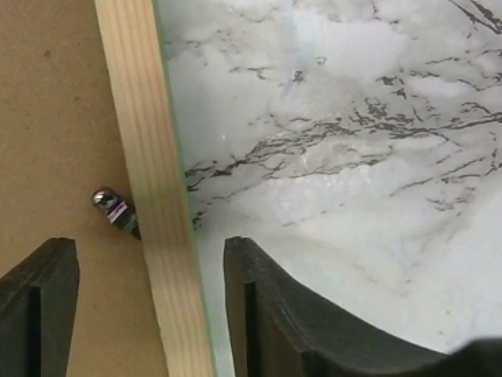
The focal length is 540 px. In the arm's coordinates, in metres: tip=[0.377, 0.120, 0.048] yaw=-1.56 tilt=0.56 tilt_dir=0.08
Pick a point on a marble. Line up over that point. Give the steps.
Marble: at (382, 19)
Going straight down, the gripper lands at: (154, 230)
Gap right in the image ~ 0.068 m
Gap up in the image ~ 0.061 m
Image right, in the arm's axes = (cos(yaw), sin(yaw)) = (cos(-1.56), sin(-1.56)) = (0.011, -1.000)
Image up, in the arm's axes = (-sin(yaw), cos(yaw)) = (1.000, 0.011)
Move = gap right * image right + gap up * image up = 0.068 * (0.011, -1.000) + 0.061 * (1.000, 0.011) = (0.062, -0.067) m
Goal = tip + move = (0.377, 0.120) + (0.062, -0.067) = (0.439, 0.053) m
Length of the move = sqrt(0.062**2 + (-0.067)**2) = 0.091 m
Lined up already (within 0.02 m)? 0.091 >= 0.02, so no
